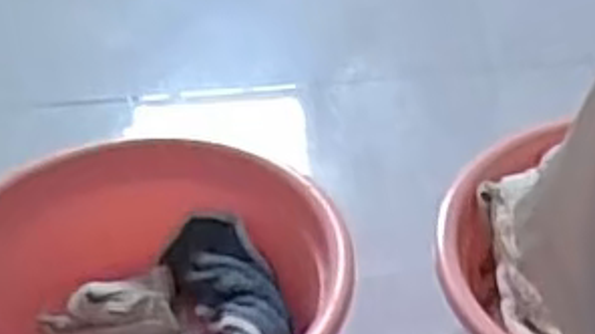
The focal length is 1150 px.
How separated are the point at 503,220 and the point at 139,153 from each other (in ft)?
0.954

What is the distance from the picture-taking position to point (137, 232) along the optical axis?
95.9cm

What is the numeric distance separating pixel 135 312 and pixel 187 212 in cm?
9.8

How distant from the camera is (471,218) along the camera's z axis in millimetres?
892

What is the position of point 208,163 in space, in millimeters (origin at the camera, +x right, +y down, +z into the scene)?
(-70, -2, 935)

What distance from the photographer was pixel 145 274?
0.956 m

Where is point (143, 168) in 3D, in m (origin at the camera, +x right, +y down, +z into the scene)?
(-0.119, 0.001, 0.933)

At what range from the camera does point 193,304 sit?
91.5cm

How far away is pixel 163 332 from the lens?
903 mm

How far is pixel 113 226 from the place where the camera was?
951 mm

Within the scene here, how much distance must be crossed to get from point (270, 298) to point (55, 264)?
0.610 ft

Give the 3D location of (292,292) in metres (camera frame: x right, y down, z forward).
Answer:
(-0.004, 0.101, 0.930)

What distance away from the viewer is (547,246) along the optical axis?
594mm

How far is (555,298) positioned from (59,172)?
0.456 meters

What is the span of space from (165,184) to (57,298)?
129 mm

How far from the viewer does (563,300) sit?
1.966ft

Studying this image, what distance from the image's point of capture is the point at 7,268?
3.093 ft
